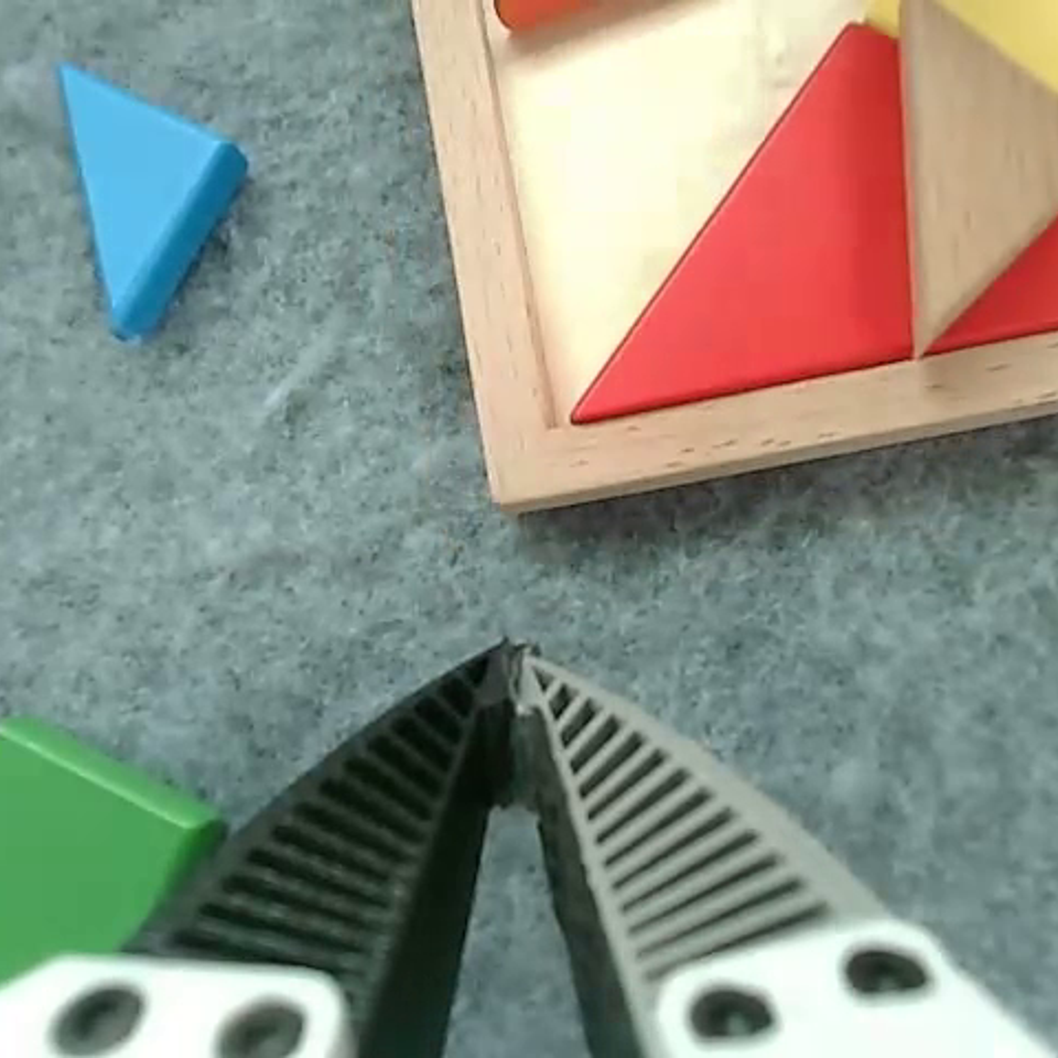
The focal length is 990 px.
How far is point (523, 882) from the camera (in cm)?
13.3
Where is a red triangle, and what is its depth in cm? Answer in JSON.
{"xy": [787, 292], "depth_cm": 13.2}
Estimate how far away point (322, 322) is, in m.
0.151
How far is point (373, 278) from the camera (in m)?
0.151
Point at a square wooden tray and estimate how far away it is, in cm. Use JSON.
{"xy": [549, 461], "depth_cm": 13.5}
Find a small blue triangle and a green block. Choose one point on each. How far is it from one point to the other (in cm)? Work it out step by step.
Small blue triangle: pixel (162, 177), depth ≈ 15.0 cm
Green block: pixel (58, 849), depth ≈ 13.2 cm
Difference across the image ≈ 9.5 cm
Depth difference = 15.0 - 13.2 = 1.8 cm
Straight-line distance = √(difference across the image² + depth difference²) = √(9.5² + 1.8²) = 9.7 cm
